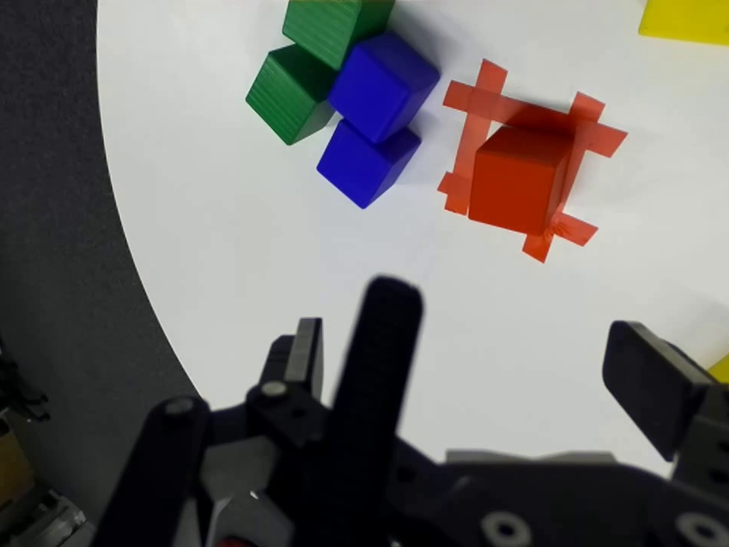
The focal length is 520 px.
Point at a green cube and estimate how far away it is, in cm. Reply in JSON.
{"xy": [326, 23], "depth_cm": 33.0}
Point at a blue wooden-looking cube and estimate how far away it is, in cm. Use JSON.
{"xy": [386, 80], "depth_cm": 32.8}
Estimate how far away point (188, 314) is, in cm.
70.7
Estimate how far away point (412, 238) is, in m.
0.445
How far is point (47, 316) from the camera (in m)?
3.081
